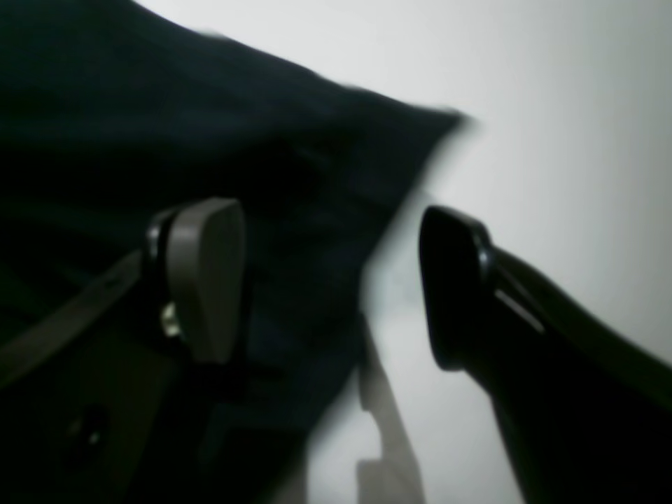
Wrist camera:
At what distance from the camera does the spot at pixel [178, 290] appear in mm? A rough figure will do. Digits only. 78
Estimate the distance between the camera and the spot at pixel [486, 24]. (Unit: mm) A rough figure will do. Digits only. 285
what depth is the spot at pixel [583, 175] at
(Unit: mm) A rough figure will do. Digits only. 278
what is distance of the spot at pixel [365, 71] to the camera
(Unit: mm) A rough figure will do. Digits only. 236
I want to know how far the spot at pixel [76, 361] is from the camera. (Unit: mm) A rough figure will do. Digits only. 59
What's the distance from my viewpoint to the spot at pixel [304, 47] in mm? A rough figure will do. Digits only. 222
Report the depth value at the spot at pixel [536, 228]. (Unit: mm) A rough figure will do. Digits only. 253
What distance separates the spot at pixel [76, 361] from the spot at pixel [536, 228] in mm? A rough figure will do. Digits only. 260
